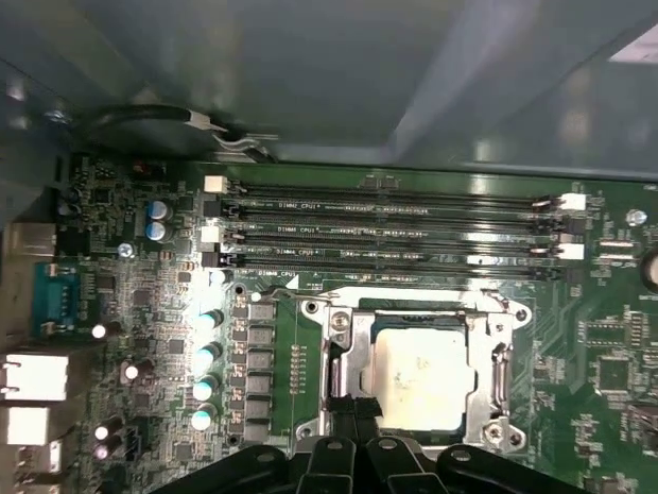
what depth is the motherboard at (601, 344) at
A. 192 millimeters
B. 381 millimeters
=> A. 192 millimeters
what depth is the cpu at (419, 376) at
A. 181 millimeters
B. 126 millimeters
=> A. 181 millimeters
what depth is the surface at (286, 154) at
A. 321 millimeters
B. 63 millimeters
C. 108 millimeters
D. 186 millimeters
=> D. 186 millimeters
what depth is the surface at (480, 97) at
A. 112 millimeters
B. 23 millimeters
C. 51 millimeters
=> A. 112 millimeters
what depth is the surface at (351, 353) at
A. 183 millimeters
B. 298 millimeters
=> A. 183 millimeters
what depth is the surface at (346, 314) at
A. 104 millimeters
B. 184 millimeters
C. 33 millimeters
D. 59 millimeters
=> B. 184 millimeters
